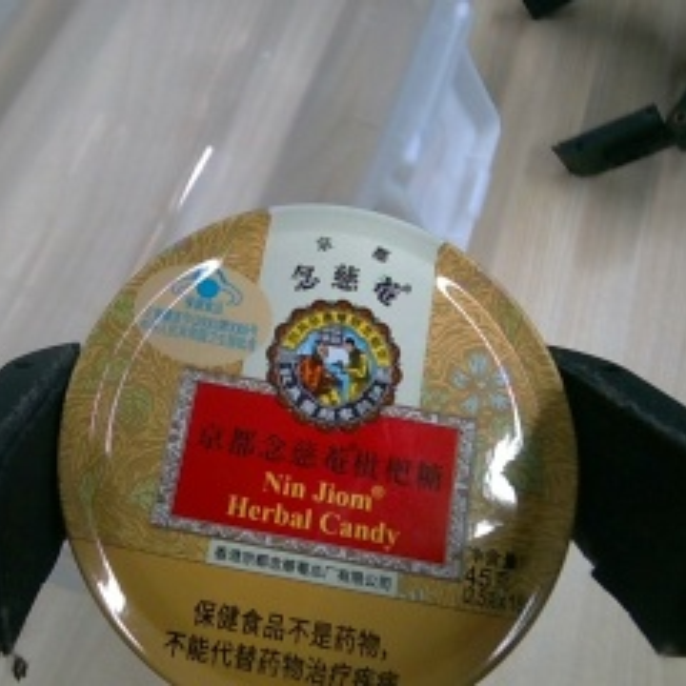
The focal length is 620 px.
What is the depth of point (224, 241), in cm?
8.5
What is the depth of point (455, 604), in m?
0.077
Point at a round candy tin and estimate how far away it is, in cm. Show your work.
Pixel: (315, 458)
Edge pixels: (61, 445), (573, 445)
Size in pixels = 573 - 61 = 512 px
True size: about 6.7 cm
Distance = focal length * true size / size in pixels = 620 * 6.7 / 512 = 8.1 cm
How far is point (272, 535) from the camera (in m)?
0.078
